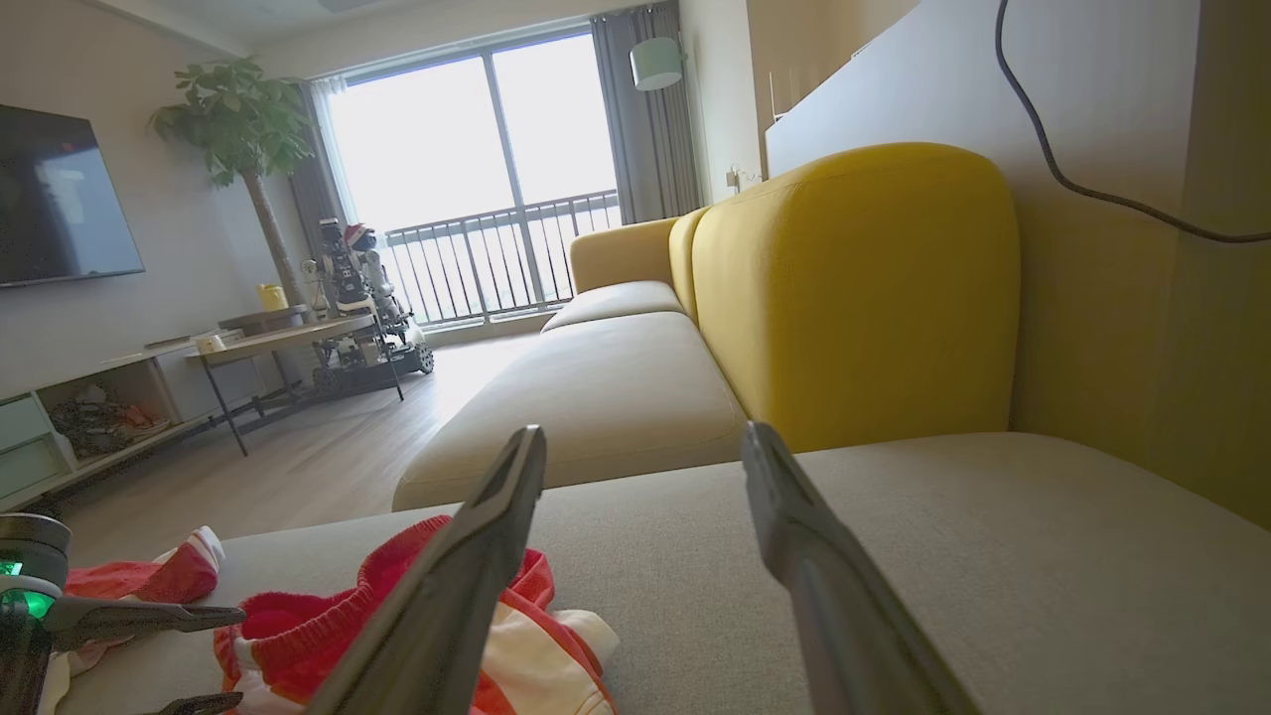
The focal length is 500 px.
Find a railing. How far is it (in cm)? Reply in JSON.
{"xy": [474, 276], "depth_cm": 380.4}
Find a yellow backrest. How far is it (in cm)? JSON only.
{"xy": [858, 256], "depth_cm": 56.2}
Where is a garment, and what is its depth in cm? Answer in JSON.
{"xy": [549, 648], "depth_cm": 25.0}
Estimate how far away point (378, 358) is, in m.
2.842
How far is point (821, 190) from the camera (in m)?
0.570
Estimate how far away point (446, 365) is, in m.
3.057
